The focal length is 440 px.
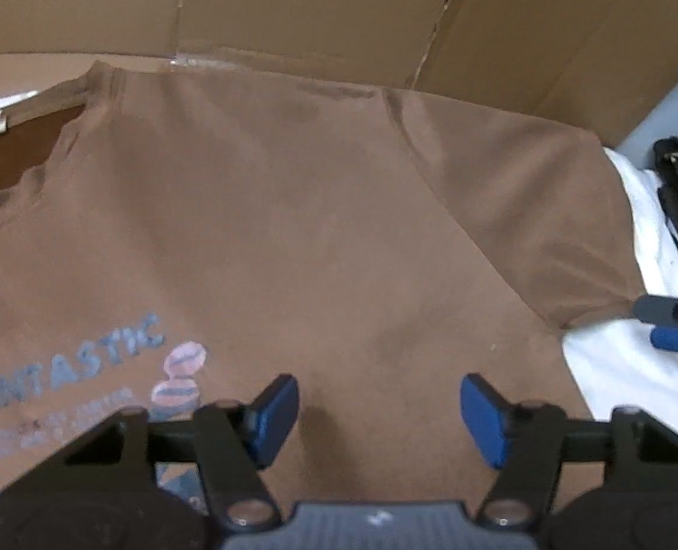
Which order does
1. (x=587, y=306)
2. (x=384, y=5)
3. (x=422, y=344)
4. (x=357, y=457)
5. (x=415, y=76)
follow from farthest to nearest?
(x=415, y=76), (x=384, y=5), (x=587, y=306), (x=422, y=344), (x=357, y=457)

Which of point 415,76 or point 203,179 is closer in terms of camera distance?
point 203,179

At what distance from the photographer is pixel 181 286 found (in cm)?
19.3

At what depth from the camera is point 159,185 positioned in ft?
0.719

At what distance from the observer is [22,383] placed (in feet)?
0.493

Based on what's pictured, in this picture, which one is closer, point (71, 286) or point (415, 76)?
point (71, 286)

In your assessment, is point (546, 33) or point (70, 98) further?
point (546, 33)

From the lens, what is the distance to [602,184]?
29.9 centimetres

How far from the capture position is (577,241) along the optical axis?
27.2cm

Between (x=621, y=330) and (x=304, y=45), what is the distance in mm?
324

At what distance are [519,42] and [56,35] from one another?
41.0 cm

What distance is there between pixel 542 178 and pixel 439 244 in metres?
0.121

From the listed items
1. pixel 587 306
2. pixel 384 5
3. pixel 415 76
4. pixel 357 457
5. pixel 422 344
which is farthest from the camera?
pixel 415 76

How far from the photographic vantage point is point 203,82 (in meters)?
0.263

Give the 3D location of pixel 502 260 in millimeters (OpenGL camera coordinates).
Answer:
(98, 9, -248)

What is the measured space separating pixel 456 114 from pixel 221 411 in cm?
29.1

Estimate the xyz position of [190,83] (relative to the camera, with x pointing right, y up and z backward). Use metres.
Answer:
(-0.102, 0.128, -0.260)

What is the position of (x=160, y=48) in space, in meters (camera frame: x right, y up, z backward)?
(-0.159, 0.195, -0.316)

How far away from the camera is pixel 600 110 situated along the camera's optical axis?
0.333 m

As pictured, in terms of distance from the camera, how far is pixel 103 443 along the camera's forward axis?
0.080 m

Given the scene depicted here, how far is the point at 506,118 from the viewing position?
0.318 metres

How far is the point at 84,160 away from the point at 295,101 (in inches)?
5.73

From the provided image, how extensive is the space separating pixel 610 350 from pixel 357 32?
0.982 feet
